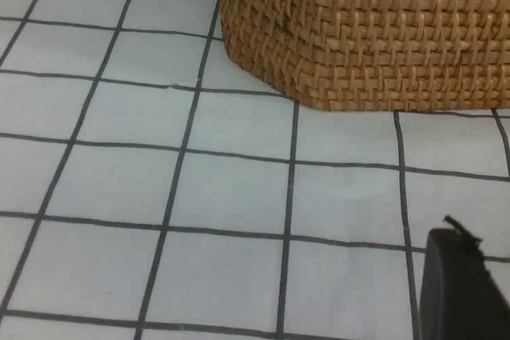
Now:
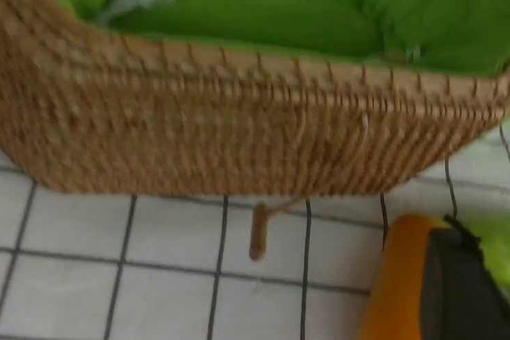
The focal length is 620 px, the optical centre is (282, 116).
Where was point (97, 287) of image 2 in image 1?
[382, 192]
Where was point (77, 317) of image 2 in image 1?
[369, 219]
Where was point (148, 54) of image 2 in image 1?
out of view
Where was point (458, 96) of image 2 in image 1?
out of view
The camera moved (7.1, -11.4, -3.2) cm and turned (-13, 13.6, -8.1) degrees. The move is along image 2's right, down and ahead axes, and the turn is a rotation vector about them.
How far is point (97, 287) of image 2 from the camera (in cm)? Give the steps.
In image 1: (382, 192)
Lens distortion: small
Corrected for the turn = (382, 192) rotated by (13, -13.6, 8.1) degrees = (232, 53)
Shift in y = 53 − 287 = -234 px
Pixels from centre = 53 − 116 = -63 px
Depth = (focal length × move down − pixels from centre × move ahead) / shift = (620 × (-11.4) − (-63) × (-3.2)) / (-234) = (-7068 − 201.6) / (-234) = -7269.6 / (-234) = 31.1 cm
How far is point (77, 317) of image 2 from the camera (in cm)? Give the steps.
In image 1: (369, 219)
Lens distortion: small
Corrected for the turn = (369, 219) rotated by (13, -13.6, 8.1) degrees = (216, 78)
Shift in y = 78 − 317 = -239 px
Pixels from centre = 78 − 116 = -38 px
Depth = (focal length × move down − pixels from centre × move ahead) / shift = (620 × (-11.4) − (-38) × (-3.2)) / (-239) = (-7068 − 121.6) / (-239) = -7189.6 / (-239) = 30.1 cm
